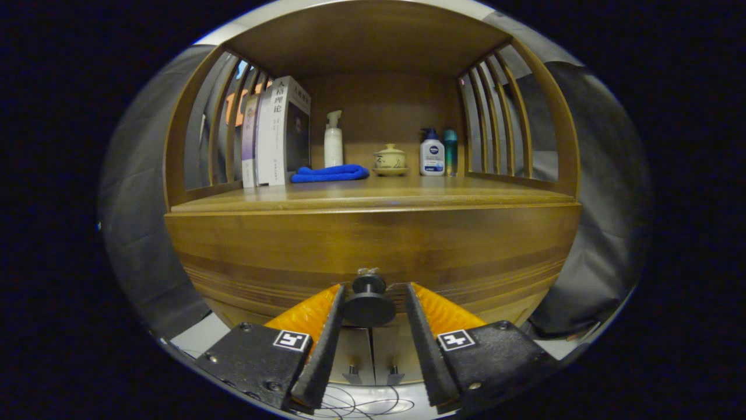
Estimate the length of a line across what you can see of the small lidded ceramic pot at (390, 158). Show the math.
Physical size ≈ 6.9 cm
Opposite edges: (375, 160), (406, 159)
Size in the image = √((406 − 375)² + (160 − 159)²) = 31 px
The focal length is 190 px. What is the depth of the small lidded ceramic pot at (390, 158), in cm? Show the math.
Distance from the camera = focal length × physical size ÷ size in the image = 190 × 6.9 ÷ 31 = 42.3 cm
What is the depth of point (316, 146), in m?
0.457
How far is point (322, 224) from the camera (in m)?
0.132
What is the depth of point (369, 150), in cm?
46.6
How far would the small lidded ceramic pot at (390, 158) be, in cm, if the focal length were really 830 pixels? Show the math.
Distance from the camera = focal length × physical size ÷ size in the image = 830 × 6.9 ÷ 31 = 184.7 cm
